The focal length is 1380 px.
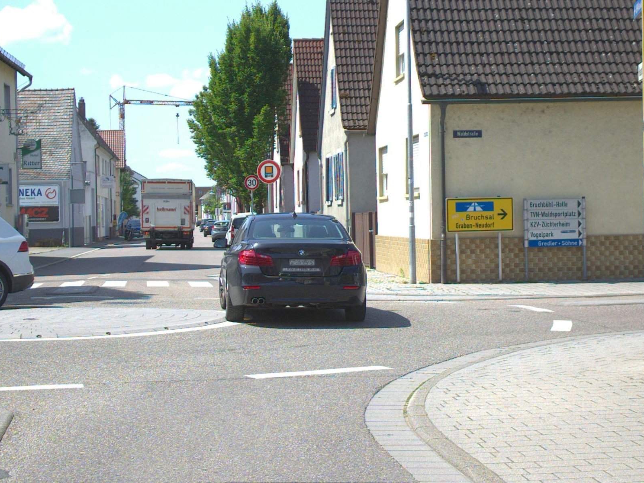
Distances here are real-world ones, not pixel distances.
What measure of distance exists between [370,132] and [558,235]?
46.8ft

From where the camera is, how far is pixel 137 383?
40.7ft

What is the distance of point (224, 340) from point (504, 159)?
13.5m

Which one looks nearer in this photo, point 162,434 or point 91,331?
point 162,434

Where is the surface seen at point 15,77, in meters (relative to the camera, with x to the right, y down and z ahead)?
(-12.51, -6.66, 56.03)

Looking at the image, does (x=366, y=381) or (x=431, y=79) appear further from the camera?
(x=431, y=79)

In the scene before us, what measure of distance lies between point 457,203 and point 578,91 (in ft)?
11.1

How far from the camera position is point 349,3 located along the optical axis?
45109 mm

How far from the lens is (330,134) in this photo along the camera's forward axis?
5538 centimetres

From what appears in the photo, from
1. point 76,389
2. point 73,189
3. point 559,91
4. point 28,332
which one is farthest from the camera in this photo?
point 73,189

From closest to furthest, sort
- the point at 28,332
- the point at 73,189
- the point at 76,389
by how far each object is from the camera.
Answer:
the point at 76,389, the point at 28,332, the point at 73,189

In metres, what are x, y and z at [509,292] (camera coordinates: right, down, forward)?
(3.52, 0.95, 25.94)

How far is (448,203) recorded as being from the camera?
28.4 metres

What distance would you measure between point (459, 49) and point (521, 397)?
1866 cm

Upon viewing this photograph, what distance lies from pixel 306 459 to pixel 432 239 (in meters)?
21.1

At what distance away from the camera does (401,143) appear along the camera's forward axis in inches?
1333

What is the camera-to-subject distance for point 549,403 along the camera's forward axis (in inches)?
423

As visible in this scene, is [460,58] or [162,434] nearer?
[162,434]

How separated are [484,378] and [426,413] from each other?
2130 millimetres

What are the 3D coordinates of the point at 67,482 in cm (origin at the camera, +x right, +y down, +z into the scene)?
(-144, 135, 778)

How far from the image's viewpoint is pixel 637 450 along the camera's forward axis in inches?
341

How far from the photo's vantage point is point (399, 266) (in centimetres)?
3420

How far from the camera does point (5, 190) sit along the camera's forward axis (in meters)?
51.2
